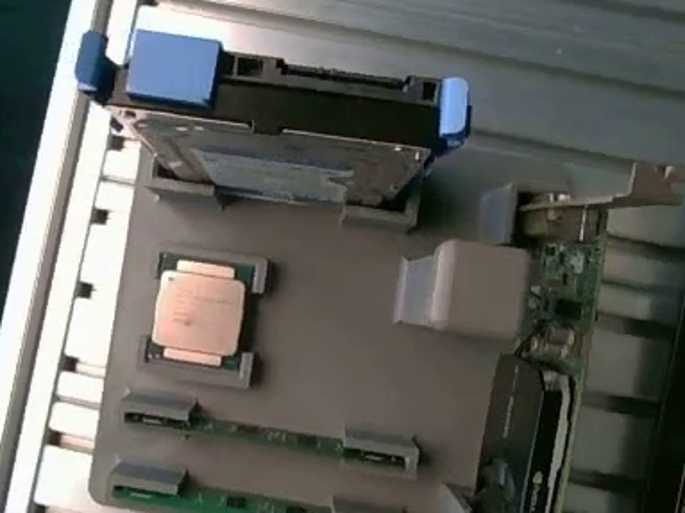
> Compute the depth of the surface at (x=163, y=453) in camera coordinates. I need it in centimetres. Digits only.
35.0
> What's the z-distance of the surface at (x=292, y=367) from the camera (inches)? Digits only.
14.0
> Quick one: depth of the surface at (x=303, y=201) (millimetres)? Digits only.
341
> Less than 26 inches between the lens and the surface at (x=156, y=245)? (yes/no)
Yes
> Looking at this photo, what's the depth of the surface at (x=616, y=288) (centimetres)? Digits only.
37.6
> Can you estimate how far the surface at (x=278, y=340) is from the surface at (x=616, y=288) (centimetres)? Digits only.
17.4
